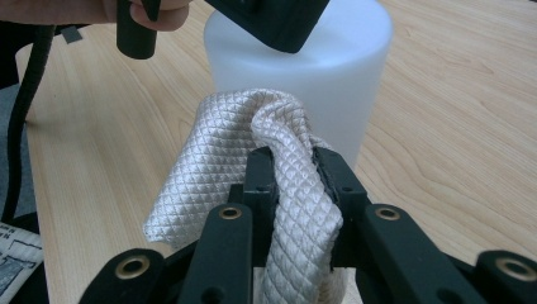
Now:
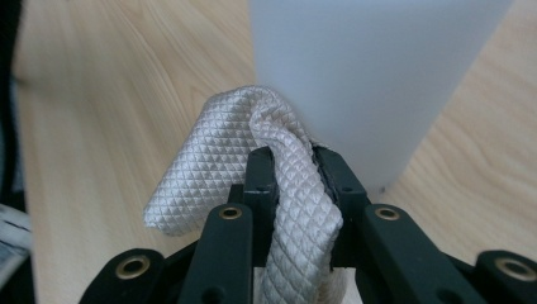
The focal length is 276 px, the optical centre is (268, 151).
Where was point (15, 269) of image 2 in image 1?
[24, 280]
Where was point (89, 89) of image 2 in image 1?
[90, 123]
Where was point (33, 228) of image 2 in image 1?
[44, 243]
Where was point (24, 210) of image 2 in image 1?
[34, 230]
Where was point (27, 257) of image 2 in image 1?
[35, 269]
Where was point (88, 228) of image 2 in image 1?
[91, 240]
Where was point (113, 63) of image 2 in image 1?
[111, 101]
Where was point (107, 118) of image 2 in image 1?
[106, 148]
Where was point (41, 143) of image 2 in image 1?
[49, 171]
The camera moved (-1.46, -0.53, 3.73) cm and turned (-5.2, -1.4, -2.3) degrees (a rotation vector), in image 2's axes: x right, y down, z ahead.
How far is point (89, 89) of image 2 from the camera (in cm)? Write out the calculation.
Match in image 1: (90, 123)
Lens distortion: small
With the camera's turn undone = (90, 123) rotated by (5.2, 1.4, 2.3) degrees = (99, 91)
Parallax in x = 99 - 89 = 10 px
Pixels from centre = 99 - 268 = -169 px
Depth = (focal length × move right - pixels from centre × move ahead) / parallax = (276 × (-1.46) - (-169) × 3.73) / 10 = (-402.96 - (-630.37)) / 10 = 227.41 / 10 = 22.7 cm
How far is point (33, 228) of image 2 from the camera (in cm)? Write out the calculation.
Match in image 1: (44, 243)
Lens distortion: small
With the camera's turn undone = (44, 243) rotated by (5.2, 1.4, 2.3) degrees = (57, 206)
Parallax in x = 57 - 33 = 24 px
Pixels from centre = 57 - 268 = -211 px
Depth = (focal length × move right - pixels from centre × move ahead) / parallax = (276 × (-1.46) - (-211) × 3.73) / 24 = (-402.96 - (-787.03)) / 24 = 384.07 / 24 = 16.0 cm
